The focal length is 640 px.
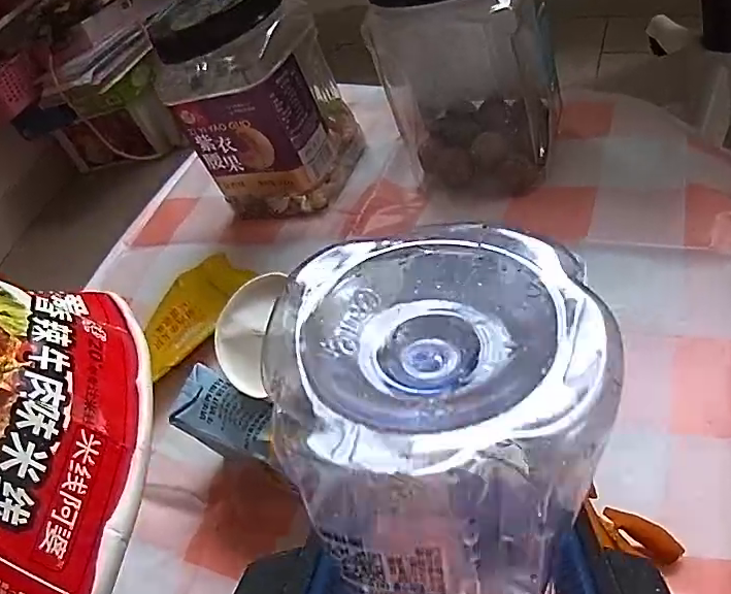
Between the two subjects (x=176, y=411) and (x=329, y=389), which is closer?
(x=329, y=389)

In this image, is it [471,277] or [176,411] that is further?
[176,411]

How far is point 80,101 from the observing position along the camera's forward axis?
3.877 feet

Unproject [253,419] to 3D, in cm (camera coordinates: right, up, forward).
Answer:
(-4.9, -5.2, 26.9)

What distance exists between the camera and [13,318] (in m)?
0.18

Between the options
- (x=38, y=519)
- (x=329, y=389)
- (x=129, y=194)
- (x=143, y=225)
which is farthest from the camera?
(x=129, y=194)

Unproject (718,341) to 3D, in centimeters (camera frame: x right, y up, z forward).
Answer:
(16.8, -2.0, 27.2)

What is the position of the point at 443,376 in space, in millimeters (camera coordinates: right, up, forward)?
(11, -11, 85)

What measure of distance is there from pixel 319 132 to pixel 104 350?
0.27 metres

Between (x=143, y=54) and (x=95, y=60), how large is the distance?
0.366ft

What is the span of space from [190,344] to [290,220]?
127mm

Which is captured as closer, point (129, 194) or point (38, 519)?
point (38, 519)

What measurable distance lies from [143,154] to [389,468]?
1386 millimetres

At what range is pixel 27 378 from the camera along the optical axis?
17.0cm

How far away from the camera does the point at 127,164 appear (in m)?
1.36

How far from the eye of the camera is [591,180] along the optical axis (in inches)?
15.00

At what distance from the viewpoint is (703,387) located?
0.26 m

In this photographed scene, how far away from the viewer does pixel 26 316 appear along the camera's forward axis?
0.607 feet

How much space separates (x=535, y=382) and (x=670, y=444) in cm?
20.7

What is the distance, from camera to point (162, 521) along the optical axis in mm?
323

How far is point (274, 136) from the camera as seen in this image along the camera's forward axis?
41.0 centimetres

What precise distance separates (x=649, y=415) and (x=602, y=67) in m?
0.88

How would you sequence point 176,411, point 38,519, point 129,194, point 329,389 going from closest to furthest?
point 329,389, point 38,519, point 176,411, point 129,194
